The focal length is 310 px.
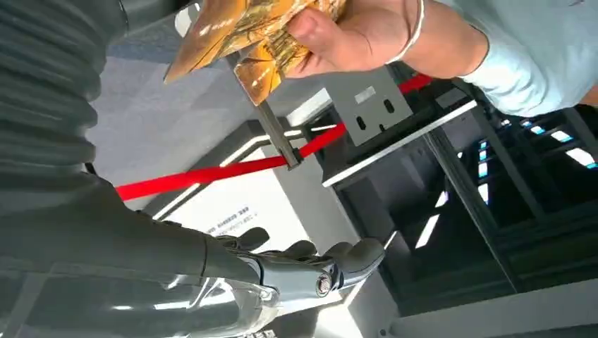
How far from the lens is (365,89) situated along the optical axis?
1025 mm

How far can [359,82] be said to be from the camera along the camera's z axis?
103.4cm

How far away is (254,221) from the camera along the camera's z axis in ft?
11.105

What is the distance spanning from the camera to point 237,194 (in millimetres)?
3431

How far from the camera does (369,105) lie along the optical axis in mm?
1014

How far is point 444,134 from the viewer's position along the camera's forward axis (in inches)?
130.24

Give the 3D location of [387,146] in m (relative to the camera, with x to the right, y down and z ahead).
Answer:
(0.281, -0.078, 0.975)

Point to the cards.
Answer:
(261, 36)

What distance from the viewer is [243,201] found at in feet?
11.178

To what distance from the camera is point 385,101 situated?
995mm

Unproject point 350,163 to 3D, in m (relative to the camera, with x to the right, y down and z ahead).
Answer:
(0.170, -0.028, 1.028)
